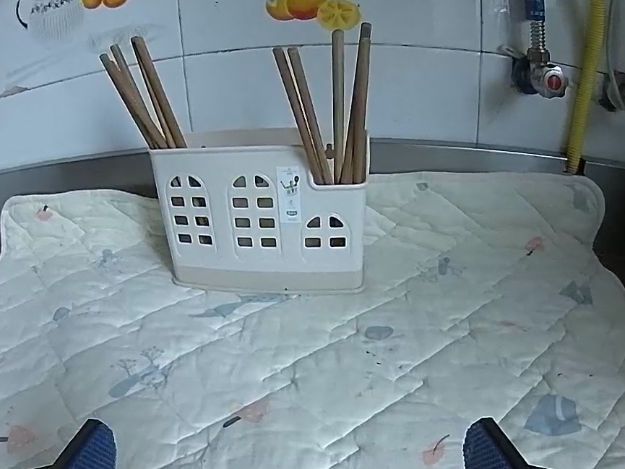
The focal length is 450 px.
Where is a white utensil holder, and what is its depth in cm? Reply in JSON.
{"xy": [249, 221], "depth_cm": 38.9}
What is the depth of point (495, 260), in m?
0.449
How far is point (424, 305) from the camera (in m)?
0.392
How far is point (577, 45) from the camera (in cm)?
35.9
